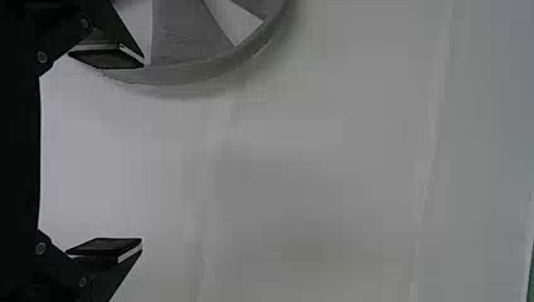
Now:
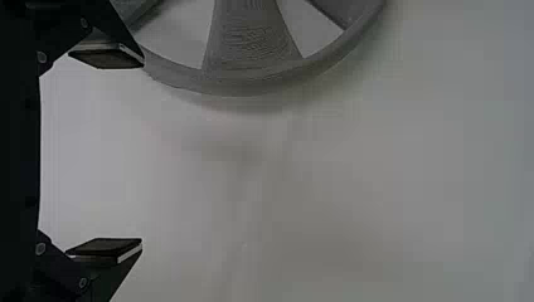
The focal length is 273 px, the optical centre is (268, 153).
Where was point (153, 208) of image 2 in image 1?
[124, 192]
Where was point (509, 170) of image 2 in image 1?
[405, 115]
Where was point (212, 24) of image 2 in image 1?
[152, 27]
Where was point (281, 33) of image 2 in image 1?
[212, 28]
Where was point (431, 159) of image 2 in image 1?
[348, 115]
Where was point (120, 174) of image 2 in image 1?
[89, 167]
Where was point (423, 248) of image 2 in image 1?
[354, 186]
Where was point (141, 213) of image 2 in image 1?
[115, 198]
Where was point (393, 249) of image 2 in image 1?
[331, 191]
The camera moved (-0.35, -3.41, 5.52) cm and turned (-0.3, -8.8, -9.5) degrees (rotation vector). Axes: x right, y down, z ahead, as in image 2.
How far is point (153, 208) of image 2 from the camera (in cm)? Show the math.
In image 1: (124, 192)
Lens distortion: small
Corrected for the turn = (124, 192) rotated by (0.3, 8.8, 9.5) degrees = (170, 169)
Shift in y = 169 - 208 = -39 px
Pixels from centre = 169 - 153 = 16 px
Depth = (focal length × move down - pixels from centre × move ahead) / shift = (273 × (-3.41) - 16 × 5.52) / (-39) = (-930.93 - 88.32) / (-39) = -1019.25 / (-39) = 26.1 cm
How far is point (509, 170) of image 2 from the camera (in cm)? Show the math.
In image 1: (405, 115)
Lens distortion: small
Corrected for the turn = (405, 115) rotated by (0.3, 8.8, 9.5) degrees = (467, 139)
Shift in x = 467 - 509 = -42 px
Pixels from centre = 467 - 268 = 199 px
Depth = (focal length × move right - pixels from centre × move ahead) / shift = (273 × (-0.35) - 199 × 5.52) / (-42) = (-95.55 - 1098.48) / (-42) = -1194.03 / (-42) = 28.4 cm
